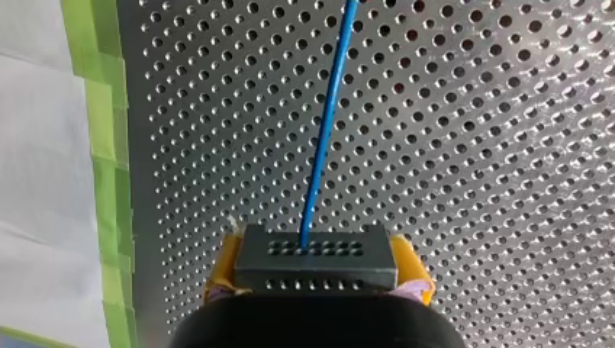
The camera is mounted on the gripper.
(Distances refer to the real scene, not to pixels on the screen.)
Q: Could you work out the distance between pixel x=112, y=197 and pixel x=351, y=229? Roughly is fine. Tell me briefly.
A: Roughly 26 cm in a straight line.
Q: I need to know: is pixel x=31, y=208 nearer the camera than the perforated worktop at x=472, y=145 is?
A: No
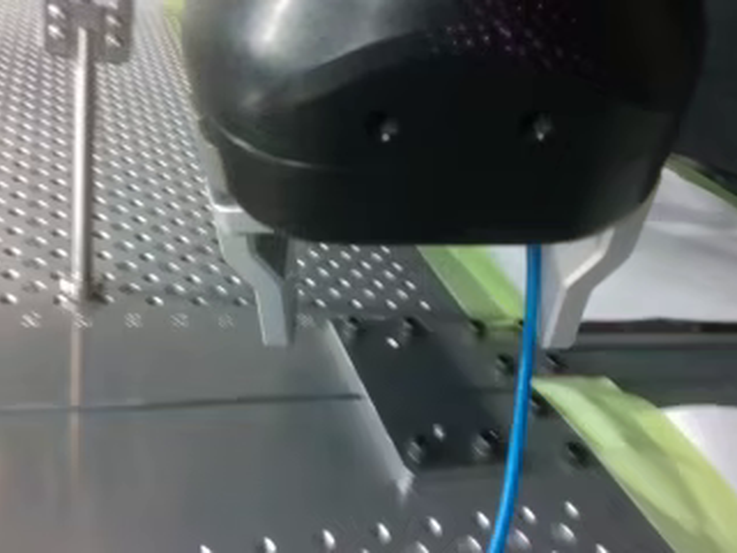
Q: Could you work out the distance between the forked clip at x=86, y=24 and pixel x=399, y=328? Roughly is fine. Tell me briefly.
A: Roughly 19 cm in a straight line.
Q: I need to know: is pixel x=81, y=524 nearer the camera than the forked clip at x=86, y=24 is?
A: Yes
